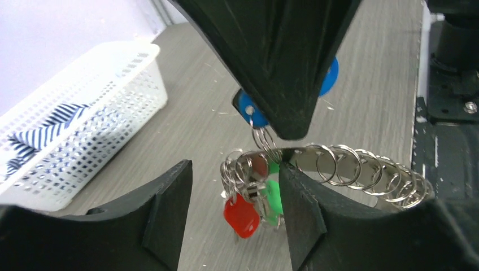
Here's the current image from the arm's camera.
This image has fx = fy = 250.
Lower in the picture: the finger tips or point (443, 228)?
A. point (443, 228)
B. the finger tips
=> A.
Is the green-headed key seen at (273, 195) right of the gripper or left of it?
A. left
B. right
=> B.
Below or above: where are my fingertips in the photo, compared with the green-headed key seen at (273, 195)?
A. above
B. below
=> A.
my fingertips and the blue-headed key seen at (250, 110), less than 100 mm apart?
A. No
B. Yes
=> B.
